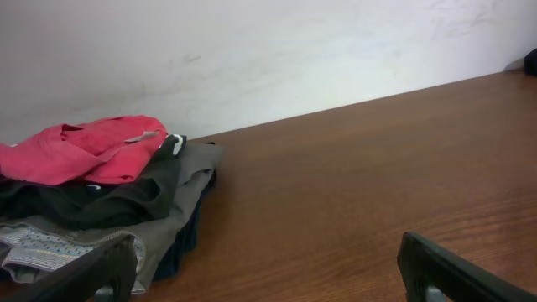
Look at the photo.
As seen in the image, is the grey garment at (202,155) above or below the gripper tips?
Above.
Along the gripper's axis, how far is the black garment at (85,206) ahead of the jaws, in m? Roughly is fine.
0.16m.
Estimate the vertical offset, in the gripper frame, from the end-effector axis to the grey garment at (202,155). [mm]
111mm down.
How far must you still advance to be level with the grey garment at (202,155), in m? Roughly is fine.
0.29m.
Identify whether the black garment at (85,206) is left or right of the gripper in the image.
Left.
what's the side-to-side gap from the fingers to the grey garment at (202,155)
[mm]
98mm left.
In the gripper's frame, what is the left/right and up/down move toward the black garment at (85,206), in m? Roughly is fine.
0.20m left and 0.11m down.
